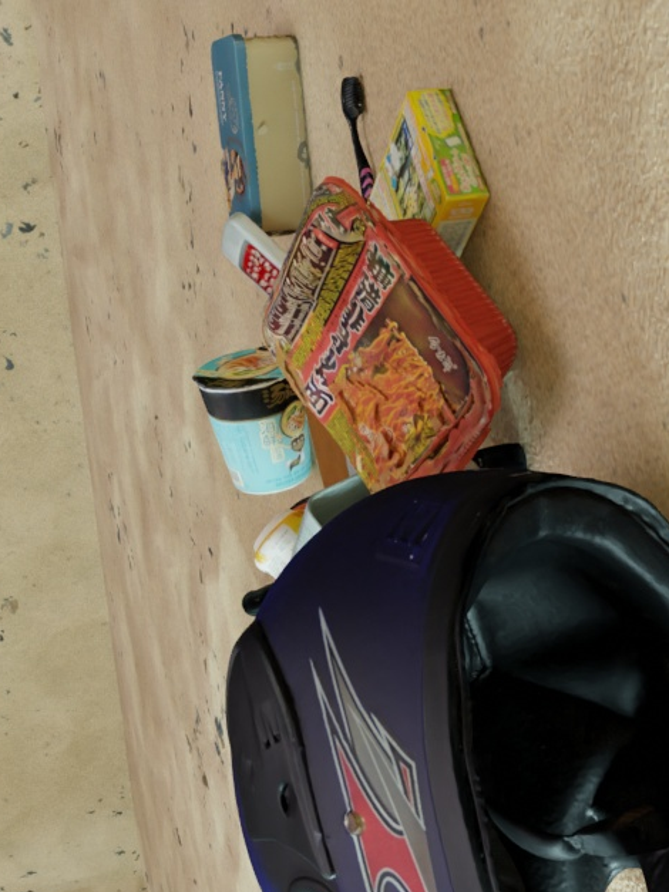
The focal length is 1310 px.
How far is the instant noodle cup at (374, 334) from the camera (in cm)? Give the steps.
Endpoints: (305, 214), (480, 449)
Physical size ≈ 18.6 cm
Size in pixels = sqrt((480 - 305)^2 + (449 - 214)^2) = 293 px
Distance from the camera = focal length * physical size / size in pixels = 1310 * 18.6 / 293 = 83.2 cm
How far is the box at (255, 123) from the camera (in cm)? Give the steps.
Endpoints: (252, 36), (273, 234)
Physical size ≈ 17.5 cm
Size in pixels = sqrt((273 - 252)^2 + (234 - 36)^2) = 199 px
Distance from the camera = focal length * physical size / size in pixels = 1310 * 17.5 / 199 = 115.2 cm
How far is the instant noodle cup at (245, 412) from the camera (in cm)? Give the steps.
Endpoints: (233, 352), (286, 491)
Physical size ≈ 14.3 cm
Size in pixels = sqrt((286 - 233)^2 + (491 - 352)^2) = 149 px
Distance from the camera = focal length * physical size / size in pixels = 1310 * 14.3 / 149 = 125.7 cm
